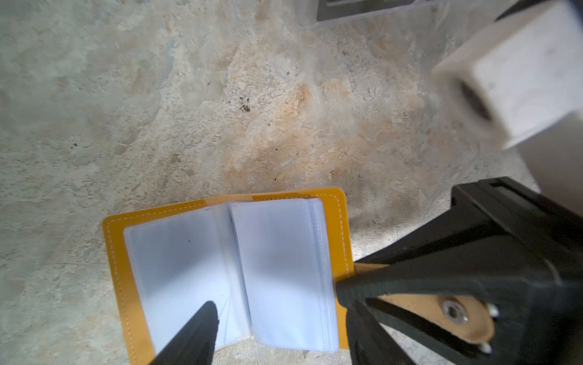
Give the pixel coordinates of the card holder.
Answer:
(271, 259)

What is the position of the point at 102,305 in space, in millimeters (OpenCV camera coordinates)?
(-122, 72, 137)

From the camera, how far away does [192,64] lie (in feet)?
0.450

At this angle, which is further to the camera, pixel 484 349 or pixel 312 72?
pixel 312 72

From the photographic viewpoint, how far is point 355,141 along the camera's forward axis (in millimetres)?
162

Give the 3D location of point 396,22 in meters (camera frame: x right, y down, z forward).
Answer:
(0.090, -0.126, 0.162)

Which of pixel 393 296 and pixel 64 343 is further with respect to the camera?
pixel 64 343

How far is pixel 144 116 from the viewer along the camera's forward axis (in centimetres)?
13.4

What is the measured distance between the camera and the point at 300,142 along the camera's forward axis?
0.154 meters

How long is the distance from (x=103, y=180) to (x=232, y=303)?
112 mm

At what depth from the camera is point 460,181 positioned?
7.20 inches

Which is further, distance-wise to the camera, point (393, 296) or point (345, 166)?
point (345, 166)

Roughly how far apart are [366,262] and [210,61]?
0.515 ft

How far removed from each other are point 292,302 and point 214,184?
0.290 ft

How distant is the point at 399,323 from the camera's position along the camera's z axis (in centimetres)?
10.2

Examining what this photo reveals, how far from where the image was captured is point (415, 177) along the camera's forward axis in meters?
0.174

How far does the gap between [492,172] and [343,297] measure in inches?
7.61

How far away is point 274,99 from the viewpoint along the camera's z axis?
148 millimetres
